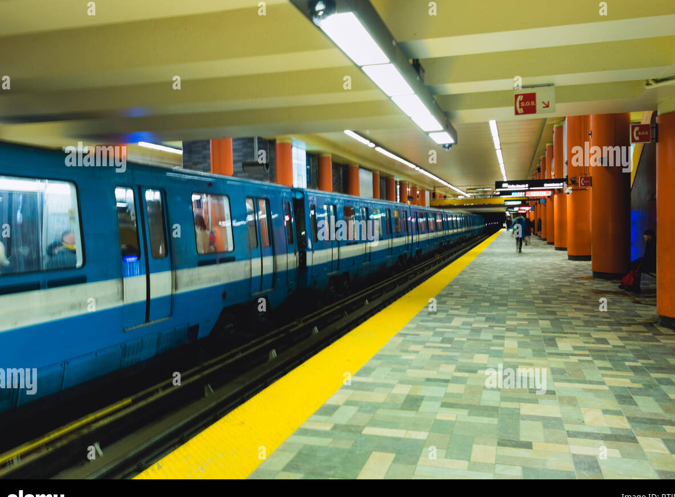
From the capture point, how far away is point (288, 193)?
9755 mm

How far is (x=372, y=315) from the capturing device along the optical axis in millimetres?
10104

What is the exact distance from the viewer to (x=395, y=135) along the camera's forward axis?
1973 cm

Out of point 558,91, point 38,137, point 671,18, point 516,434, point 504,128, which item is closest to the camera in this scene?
point 516,434

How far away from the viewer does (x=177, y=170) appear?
633 cm

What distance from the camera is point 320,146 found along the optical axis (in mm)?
21904

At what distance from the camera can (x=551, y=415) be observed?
4.24 m

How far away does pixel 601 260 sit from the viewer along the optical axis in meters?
13.6

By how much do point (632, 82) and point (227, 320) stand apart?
7.30 meters

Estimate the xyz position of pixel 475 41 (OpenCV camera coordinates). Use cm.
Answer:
(163, -244, 597)

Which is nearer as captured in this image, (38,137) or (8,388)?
(8,388)

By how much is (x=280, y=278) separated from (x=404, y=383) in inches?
165

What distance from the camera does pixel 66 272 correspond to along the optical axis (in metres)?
4.65

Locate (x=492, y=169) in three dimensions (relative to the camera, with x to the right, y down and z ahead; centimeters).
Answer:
(1039, -530, 3374)

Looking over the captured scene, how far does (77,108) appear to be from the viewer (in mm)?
8656

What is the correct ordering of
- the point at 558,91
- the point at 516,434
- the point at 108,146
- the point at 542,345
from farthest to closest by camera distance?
the point at 108,146
the point at 558,91
the point at 542,345
the point at 516,434

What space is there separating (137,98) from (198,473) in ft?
23.0

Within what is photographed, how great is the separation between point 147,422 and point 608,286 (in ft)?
37.3

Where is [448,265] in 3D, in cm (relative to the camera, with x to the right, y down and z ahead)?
(445, 69, 2010)

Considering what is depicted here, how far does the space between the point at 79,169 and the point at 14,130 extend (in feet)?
25.8

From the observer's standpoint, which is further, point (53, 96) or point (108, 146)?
point (108, 146)

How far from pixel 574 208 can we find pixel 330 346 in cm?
1534

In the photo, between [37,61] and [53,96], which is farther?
[53,96]
